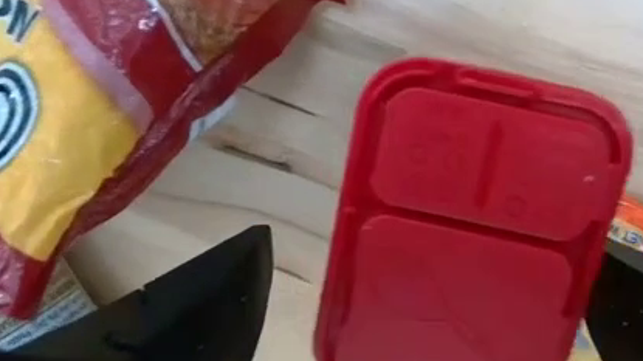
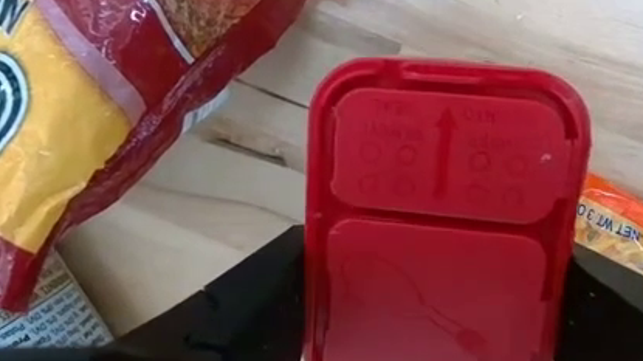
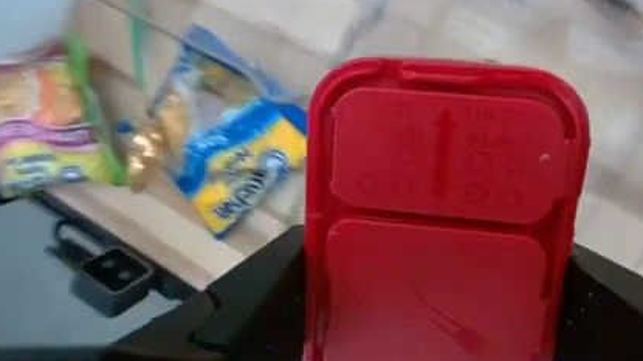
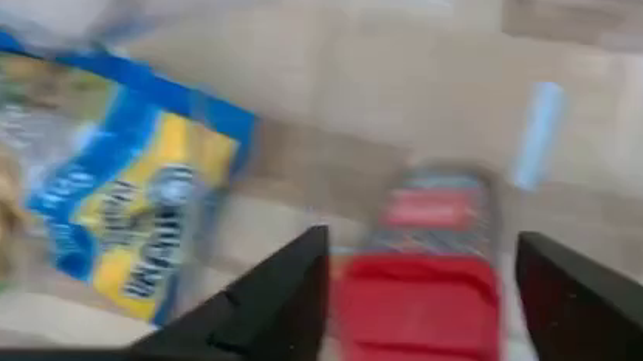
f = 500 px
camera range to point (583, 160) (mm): 190
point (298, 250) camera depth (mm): 94
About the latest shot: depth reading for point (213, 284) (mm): 266
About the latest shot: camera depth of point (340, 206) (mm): 230
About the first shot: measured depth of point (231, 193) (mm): 181
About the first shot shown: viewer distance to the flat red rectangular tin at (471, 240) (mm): 85
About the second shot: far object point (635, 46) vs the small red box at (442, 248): point (635, 46)
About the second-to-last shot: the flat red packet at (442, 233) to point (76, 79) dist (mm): 384
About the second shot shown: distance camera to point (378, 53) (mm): 159
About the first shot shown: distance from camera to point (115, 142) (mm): 109
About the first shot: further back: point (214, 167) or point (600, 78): point (214, 167)
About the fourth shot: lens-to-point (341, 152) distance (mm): 221
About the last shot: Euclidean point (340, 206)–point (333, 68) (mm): 62
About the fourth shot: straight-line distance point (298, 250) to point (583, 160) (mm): 147
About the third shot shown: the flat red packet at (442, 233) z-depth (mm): 86
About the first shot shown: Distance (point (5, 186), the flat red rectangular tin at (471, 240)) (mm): 91
